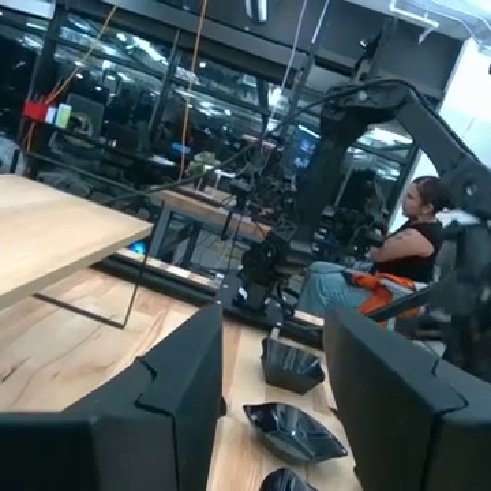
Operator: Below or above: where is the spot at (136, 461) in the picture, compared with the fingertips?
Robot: below
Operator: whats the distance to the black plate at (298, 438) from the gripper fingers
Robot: 38.2 cm
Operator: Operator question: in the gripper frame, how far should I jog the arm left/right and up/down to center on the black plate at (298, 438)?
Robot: right 5.1 cm; down 27.6 cm
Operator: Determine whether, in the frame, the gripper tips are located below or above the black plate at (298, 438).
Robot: above
